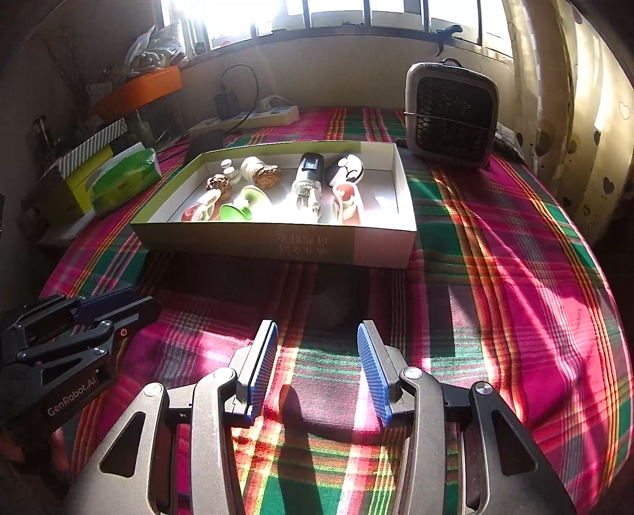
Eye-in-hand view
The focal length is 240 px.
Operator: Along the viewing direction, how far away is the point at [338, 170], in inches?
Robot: 9.1 in
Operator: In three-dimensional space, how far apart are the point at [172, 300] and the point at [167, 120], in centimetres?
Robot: 61.4 cm
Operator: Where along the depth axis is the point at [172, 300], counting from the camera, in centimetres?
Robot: 16.5 cm
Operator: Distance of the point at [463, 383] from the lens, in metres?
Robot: 0.106 m
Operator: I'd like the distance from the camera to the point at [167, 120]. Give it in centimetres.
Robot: 49.0 cm
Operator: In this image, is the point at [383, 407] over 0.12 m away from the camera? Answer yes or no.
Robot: no
